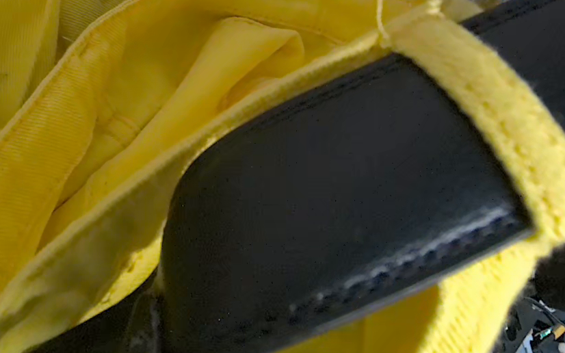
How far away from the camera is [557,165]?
83 millimetres

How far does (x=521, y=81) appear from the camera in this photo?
0.085 metres

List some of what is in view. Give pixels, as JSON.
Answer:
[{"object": "black belt", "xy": [337, 200]}]

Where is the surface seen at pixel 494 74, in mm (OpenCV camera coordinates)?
(34, -17, 84)

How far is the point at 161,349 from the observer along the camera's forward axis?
3.08 inches

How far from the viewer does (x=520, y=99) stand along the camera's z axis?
0.274 feet

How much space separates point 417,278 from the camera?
0.081 metres

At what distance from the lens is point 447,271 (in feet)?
0.269

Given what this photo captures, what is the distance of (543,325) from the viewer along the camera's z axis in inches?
21.72

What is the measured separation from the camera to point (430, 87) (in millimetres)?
86

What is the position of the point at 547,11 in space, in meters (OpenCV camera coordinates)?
(0.049, -0.030, 0.096)
